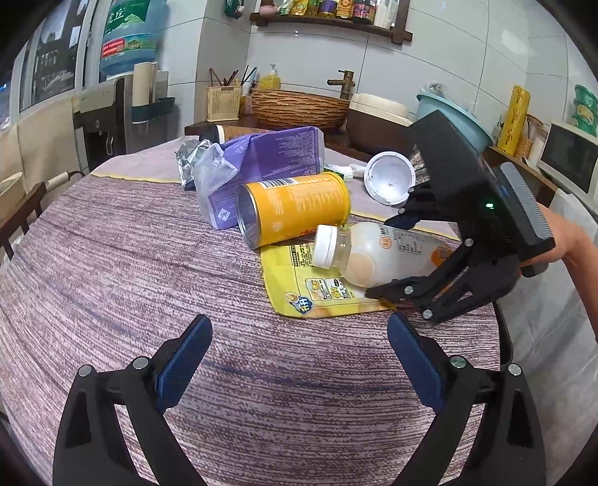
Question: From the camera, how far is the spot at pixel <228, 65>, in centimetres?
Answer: 74.7 cm

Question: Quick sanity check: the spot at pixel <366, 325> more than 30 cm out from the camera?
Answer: no

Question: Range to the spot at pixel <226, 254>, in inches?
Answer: 8.9 in

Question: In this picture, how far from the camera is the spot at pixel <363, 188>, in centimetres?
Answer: 40.4 cm

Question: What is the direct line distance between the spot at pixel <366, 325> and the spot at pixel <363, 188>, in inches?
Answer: 11.4 in

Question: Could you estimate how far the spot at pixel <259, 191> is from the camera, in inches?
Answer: 8.0 in

